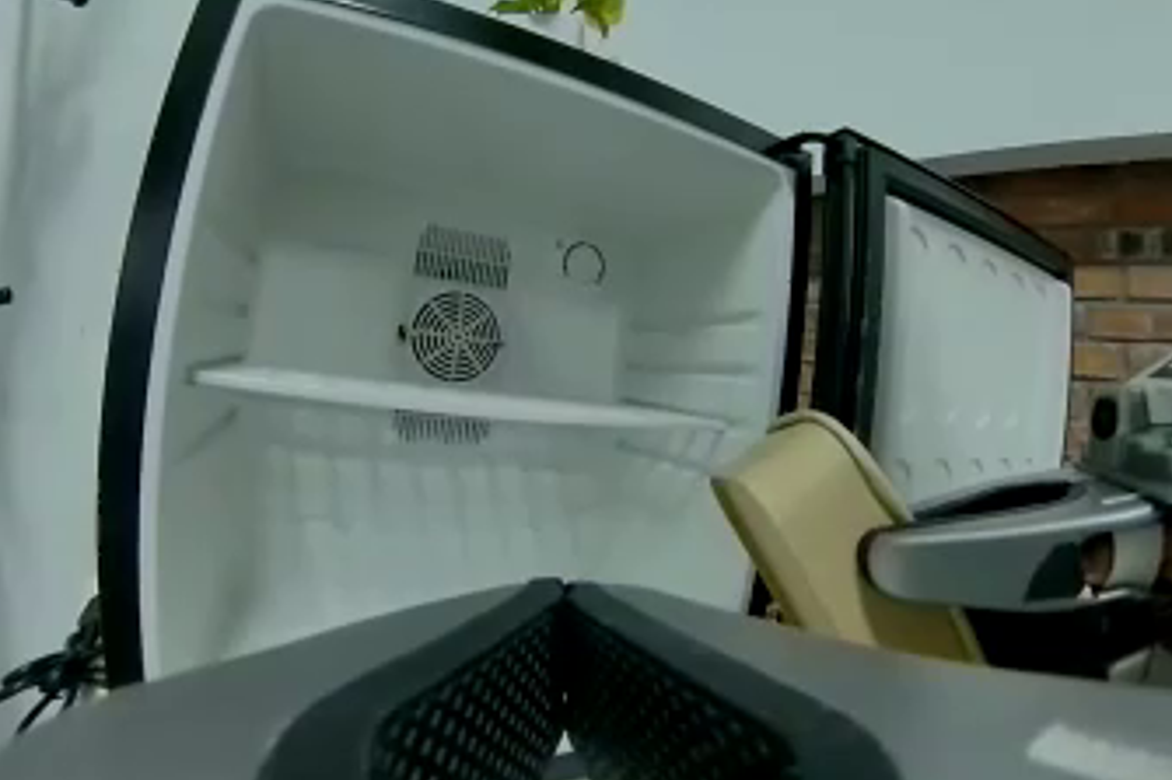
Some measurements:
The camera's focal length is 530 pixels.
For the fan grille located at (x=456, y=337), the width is 8.1 cm.
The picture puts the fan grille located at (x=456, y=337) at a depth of 46.4 cm.
